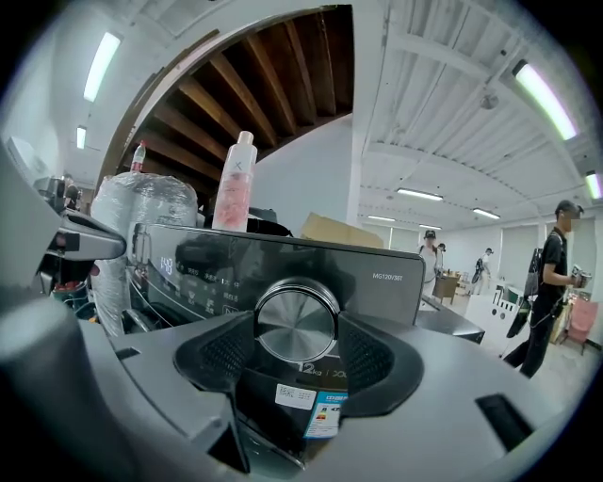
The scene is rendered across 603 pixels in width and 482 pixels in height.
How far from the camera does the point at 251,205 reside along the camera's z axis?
165.2cm

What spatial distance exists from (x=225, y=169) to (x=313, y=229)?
733 millimetres

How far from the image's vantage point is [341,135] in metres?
1.455

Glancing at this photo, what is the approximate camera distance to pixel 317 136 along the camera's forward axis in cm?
148.2

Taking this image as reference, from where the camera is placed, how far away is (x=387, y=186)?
3402 millimetres

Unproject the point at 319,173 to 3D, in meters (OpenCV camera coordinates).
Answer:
(0.213, -0.751, 1.513)

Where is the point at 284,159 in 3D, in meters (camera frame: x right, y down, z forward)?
(-0.202, -0.959, 1.554)

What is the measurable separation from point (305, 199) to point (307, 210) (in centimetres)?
13.1

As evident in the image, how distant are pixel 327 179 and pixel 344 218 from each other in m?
0.485

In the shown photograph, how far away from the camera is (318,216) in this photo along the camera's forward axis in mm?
1028

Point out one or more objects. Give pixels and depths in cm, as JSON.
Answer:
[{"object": "pink Lux bottle", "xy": [234, 184], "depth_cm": 23.7}]

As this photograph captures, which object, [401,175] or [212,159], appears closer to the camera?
[212,159]

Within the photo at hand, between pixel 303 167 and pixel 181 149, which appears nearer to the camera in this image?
pixel 181 149

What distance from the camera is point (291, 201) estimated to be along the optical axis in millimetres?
1569

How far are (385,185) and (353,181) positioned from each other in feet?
8.256

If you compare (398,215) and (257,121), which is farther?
(398,215)

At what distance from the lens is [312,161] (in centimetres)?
151.5

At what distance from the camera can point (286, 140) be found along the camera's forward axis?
150.5 centimetres
